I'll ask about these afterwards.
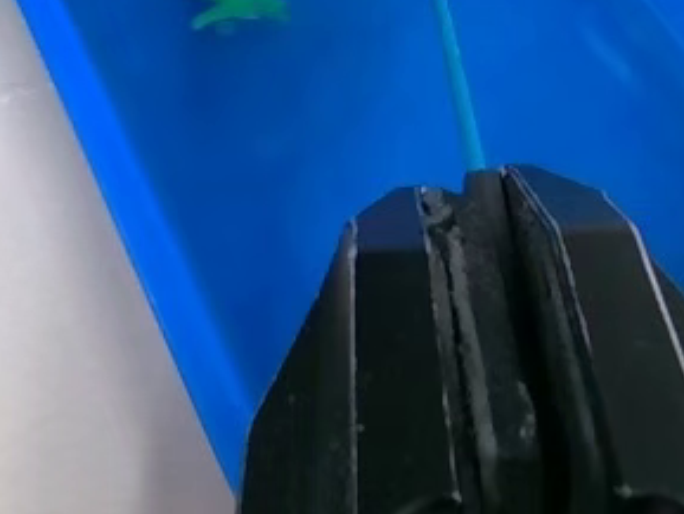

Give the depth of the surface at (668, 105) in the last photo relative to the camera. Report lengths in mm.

284

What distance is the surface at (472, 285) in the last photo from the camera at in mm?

74

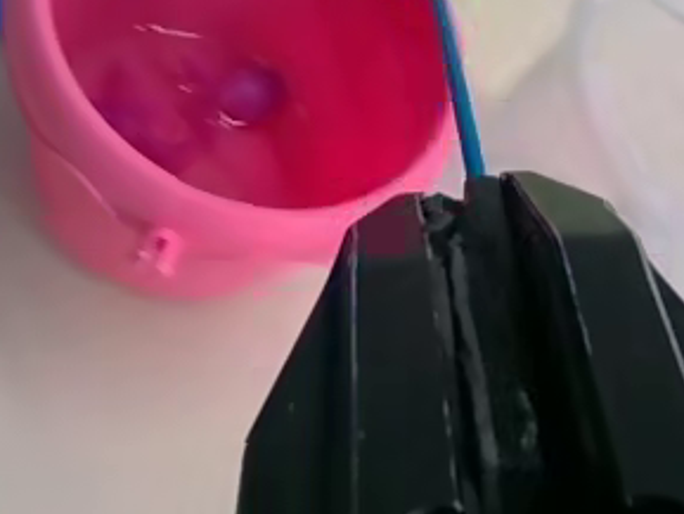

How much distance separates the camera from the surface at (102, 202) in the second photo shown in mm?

208

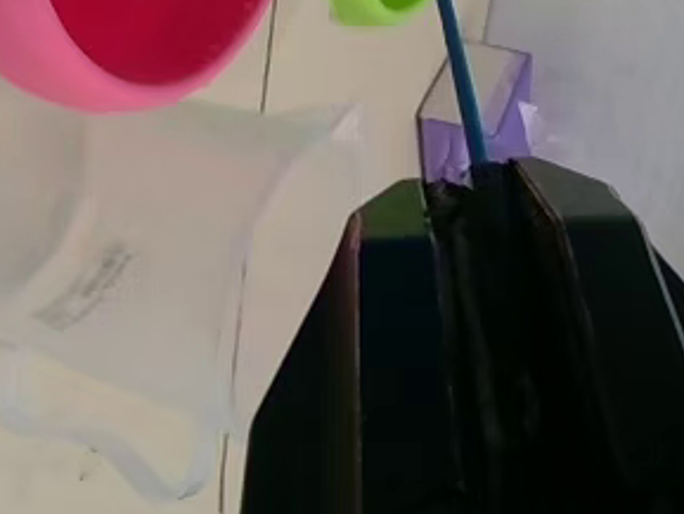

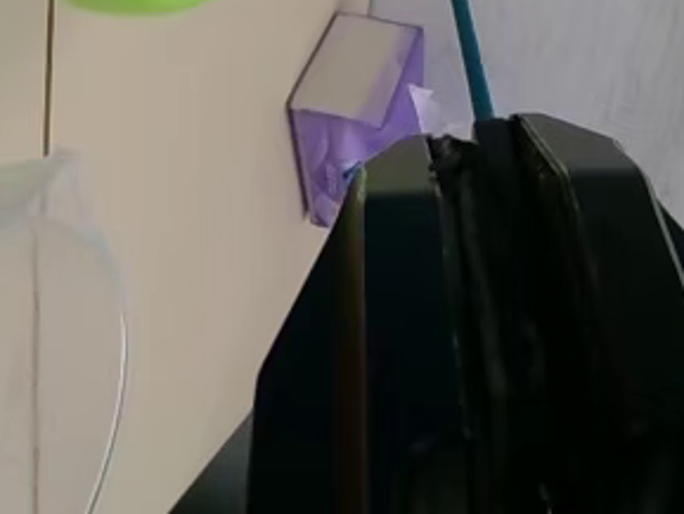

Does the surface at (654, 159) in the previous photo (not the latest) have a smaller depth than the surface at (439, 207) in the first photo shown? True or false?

False

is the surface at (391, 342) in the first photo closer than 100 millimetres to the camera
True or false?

True

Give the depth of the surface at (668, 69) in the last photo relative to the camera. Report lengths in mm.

671

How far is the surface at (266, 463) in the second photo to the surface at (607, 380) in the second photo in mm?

23

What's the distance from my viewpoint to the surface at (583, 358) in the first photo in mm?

62

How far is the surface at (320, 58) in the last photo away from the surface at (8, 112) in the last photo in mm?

336

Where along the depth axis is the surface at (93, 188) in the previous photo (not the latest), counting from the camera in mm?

285

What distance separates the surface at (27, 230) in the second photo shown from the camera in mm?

272

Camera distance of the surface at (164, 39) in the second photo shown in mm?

280

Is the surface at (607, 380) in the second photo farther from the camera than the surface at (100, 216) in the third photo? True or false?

False

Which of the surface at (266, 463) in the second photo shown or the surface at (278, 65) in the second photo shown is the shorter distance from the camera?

surface at (266, 463) in the second photo shown

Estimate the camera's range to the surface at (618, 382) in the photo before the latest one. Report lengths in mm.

62

